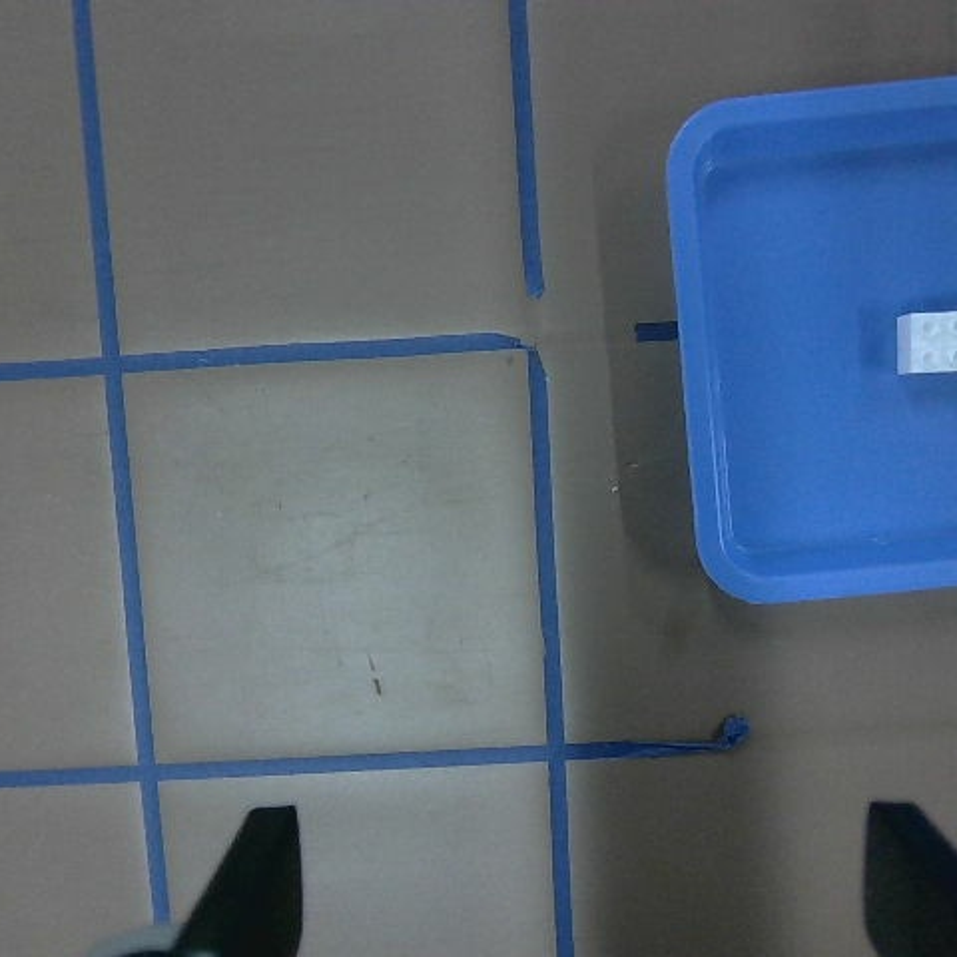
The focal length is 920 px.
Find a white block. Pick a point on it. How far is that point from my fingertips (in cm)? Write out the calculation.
Where the fingertips would meet: pixel (587, 812), depth: about 16.0 cm
White block: pixel (934, 339), depth: about 49.6 cm
Forward = object depth - fingertip depth = 49.6 - 16.0 = 33.6 cm
Right of the fingertips: about 21.2 cm
Down from the fingertips: about -13.2 cm
Straight-line distance = sqrt(forward^2 + right^2 + down^2) = sqrt(33.6^2 + 21.2^2 + (-13.2)^2) = 41.9 cm
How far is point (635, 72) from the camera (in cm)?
50.9
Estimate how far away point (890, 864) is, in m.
0.136
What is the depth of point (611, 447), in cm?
52.7
